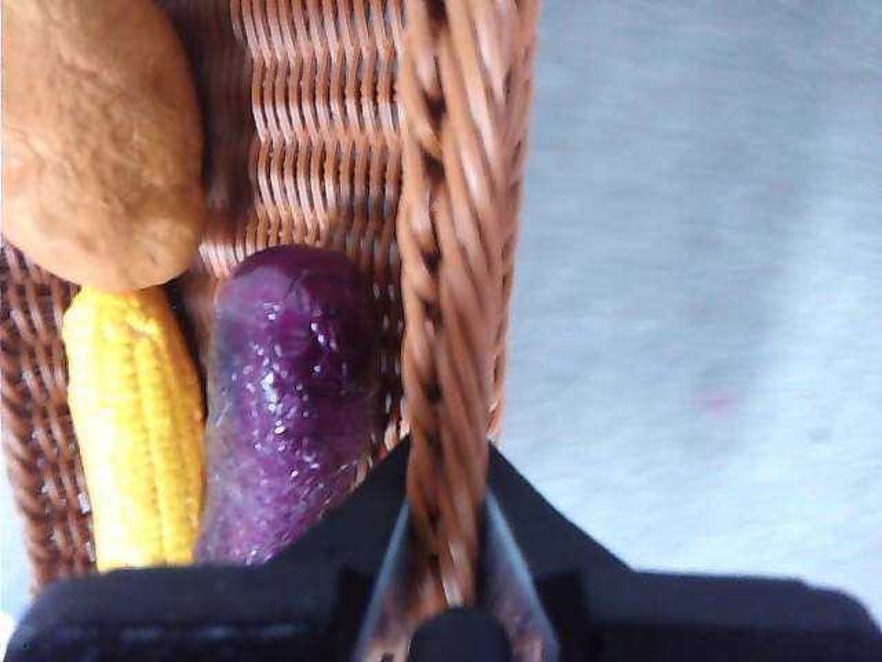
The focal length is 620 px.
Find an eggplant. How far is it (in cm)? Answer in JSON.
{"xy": [288, 400], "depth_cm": 13.9}
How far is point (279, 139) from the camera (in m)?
0.188
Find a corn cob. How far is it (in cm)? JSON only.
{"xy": [131, 428], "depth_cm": 19.5}
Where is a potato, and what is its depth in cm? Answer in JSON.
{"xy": [88, 138], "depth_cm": 16.4}
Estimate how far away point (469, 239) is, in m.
0.091
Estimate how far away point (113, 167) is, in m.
0.168
